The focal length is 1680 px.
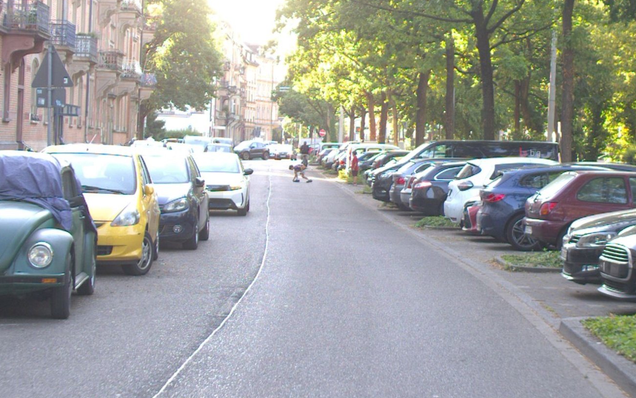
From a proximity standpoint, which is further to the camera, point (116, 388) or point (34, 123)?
point (34, 123)

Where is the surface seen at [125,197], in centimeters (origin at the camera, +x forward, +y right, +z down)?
(2010, -230, -2)

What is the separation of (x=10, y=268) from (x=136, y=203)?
18.2 feet

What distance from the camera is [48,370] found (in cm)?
1193

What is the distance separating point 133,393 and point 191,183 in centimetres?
1386

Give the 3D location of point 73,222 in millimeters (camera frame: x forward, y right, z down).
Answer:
(15367, -2228, 209)

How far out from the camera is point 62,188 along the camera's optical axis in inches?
622

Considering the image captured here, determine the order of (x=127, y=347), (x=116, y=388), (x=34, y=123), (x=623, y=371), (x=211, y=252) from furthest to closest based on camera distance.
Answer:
(x=34, y=123)
(x=211, y=252)
(x=127, y=347)
(x=623, y=371)
(x=116, y=388)

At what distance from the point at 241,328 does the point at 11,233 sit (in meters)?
2.18

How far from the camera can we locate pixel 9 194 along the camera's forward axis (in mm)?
15753

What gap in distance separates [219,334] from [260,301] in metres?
3.17

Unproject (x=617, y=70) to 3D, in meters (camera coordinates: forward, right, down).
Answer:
(78.31, 13.99, -5.96)

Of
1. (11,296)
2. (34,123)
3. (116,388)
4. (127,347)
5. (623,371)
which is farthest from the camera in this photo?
(34,123)

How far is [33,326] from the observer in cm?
1474

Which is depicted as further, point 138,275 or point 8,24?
point 8,24

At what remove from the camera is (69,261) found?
1479 centimetres

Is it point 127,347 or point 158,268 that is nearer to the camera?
point 127,347

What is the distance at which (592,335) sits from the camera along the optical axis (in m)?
13.9

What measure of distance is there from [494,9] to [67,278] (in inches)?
1386

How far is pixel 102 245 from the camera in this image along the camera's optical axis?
17.2 meters

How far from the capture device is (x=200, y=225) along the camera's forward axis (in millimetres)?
24521

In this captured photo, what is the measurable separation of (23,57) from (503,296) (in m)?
36.7

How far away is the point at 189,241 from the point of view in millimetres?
24637
